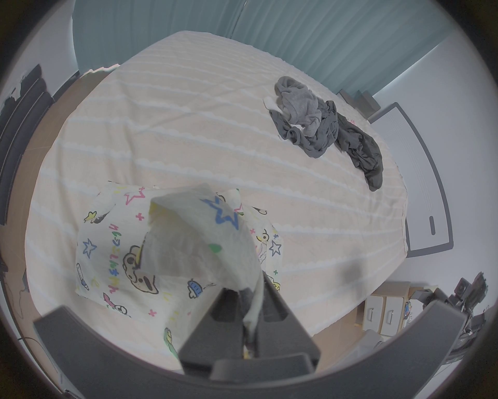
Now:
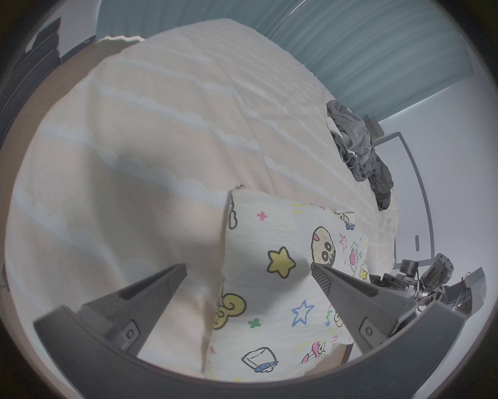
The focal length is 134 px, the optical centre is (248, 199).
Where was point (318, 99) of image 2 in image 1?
[264, 81]
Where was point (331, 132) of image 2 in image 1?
[269, 110]
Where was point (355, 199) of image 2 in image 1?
[301, 178]
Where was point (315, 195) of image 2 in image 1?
[194, 180]
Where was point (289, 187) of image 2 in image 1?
[157, 177]
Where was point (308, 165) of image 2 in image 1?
[193, 153]
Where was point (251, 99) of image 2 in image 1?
[147, 115]
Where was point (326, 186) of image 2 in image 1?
[222, 169]
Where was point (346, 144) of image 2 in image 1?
[287, 118]
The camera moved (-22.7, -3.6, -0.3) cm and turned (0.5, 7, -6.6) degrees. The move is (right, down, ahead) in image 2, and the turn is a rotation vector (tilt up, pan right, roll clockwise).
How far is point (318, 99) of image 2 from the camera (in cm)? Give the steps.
Match in image 1: (264, 81)
Lens distortion: too large to triangulate
Estimated depth: about 44.3 cm
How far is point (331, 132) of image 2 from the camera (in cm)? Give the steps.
Match in image 1: (269, 110)
Lens distortion: too large to triangulate
Estimated depth: about 37.6 cm
